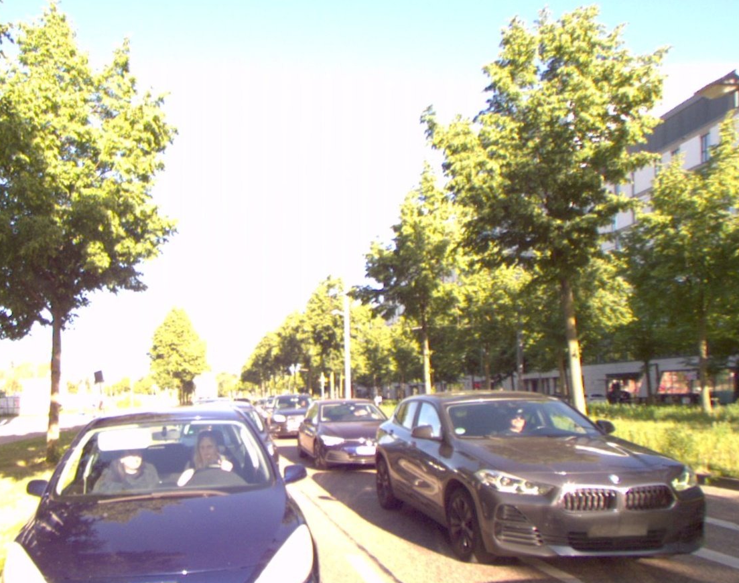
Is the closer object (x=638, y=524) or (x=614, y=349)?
(x=638, y=524)

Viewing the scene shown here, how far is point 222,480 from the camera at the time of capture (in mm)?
4589

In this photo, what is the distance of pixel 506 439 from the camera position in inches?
286

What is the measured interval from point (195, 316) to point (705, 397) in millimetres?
47171

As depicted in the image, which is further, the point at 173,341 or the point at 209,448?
the point at 173,341

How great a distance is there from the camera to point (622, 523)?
4.94 m

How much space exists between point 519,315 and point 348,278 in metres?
11.5

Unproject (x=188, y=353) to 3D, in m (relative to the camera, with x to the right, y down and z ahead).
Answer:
(-15.40, 4.94, 50.28)

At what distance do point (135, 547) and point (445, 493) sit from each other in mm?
3511

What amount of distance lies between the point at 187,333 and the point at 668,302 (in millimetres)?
35834

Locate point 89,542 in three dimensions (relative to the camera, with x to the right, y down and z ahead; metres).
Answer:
(-1.50, 1.34, 2.90)

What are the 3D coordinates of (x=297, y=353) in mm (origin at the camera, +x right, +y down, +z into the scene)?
(-6872, 5588, 56827)

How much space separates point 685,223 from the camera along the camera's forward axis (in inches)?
1119

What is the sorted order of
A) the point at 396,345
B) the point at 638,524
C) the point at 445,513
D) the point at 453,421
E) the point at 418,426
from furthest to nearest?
the point at 396,345 > the point at 418,426 > the point at 453,421 > the point at 445,513 > the point at 638,524

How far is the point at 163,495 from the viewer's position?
5028 mm

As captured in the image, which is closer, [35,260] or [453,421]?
[453,421]

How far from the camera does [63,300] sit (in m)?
13.4

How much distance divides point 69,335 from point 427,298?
1490cm

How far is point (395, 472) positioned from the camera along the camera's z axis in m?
7.34

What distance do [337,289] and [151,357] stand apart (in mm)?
18017

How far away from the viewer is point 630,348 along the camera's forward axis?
49.7m

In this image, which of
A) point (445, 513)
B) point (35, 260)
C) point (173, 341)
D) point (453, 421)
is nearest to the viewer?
point (445, 513)

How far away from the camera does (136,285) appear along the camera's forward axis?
646 inches
